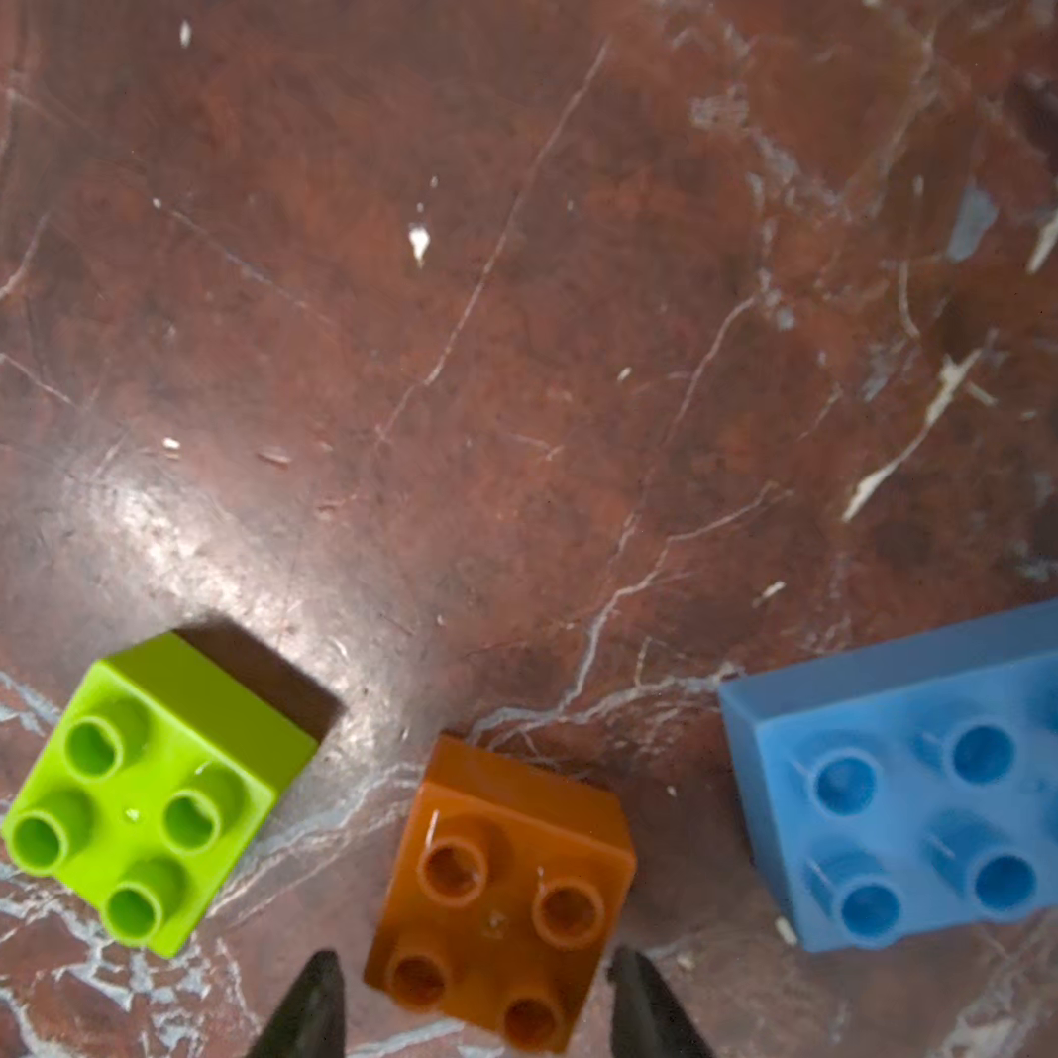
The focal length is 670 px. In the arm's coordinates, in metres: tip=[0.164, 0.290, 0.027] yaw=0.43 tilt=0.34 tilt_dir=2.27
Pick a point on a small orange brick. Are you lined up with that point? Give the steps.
Small orange brick: at (501, 892)
Going straight down, the gripper lands at: (478, 980)
Gap right in the image ≈ 0.004 m
Gap up in the image ≈ 0.013 m
Image right, in the arm's axes = (cos(yaw), sin(yaw)) = (cos(0.43), sin(0.43)) = (0.909, 0.417)
Image up, in the arm's axes = (-sin(yaw), cos(yaw)) = (-0.417, 0.909)
Move = gap right × image right + gap up × image up = 0.004 × (0.909, 0.417) + 0.013 × (-0.417, 0.909) = (-0.002, 0.013) m
Target = tip + move = (0.164, 0.290) + (-0.002, 0.013) = (0.162, 0.303) m
Length of the move = √((-0.002)² + 0.013²) = 0.013 m
Lined up (within 0.02 m)? 0.013 < 0.02, so yes
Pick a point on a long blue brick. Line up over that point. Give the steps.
Long blue brick: at (1025, 761)
Going straight down, the gripper lands at: (478, 980)
Gap right in the image ≈ 0.070 m
Gap up in the image ≈ 0.032 m
Image right, in the arm's axes = (cos(yaw), sin(yaw)) = (cos(0.43), sin(0.43)) = (0.909, 0.417)
Image up, in the arm's axes = (-sin(yaw), cos(yaw)) = (-0.417, 0.909)
Move = gap right × image right + gap up × image up = 0.070 × (0.909, 0.417) + 0.032 × (-0.417, 0.909) = (0.050, 0.058) m
Target = tip + move = (0.164, 0.290) + (0.050, 0.058) = (0.214, 0.348) m
Length of the move = √(0.050² + 0.058²) = 0.077 m
Lined up before moving (within 0.02 m)? 0.077 ≥ 0.02, so no
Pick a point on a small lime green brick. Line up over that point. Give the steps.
Small lime green brick: at (152, 787)
Going straight down, the gripper lands at: (478, 980)
Gap right in the image ≈ -0.047 m
Gap up in the image ≈ 0.025 m
Image right, in the arm's axes = (cos(yaw), sin(yaw)) = (cos(0.43), sin(0.43)) = (0.909, 0.417)
Image up, in the arm's axes = (-sin(yaw), cos(yaw)) = (-0.417, 0.909)
Move = gap right × image right + gap up × image up = -0.047 × (0.909, 0.417) + 0.025 × (-0.417, 0.909) = (-0.053, 0.003) m
Target = tip + move = (0.164, 0.290) + (-0.053, 0.003) = (0.111, 0.293) m
Length of the move = √((-0.053)² + 0.003²) = 0.053 m
Lined up before moving (within 0.02 m)? 0.053 ≥ 0.02, so no
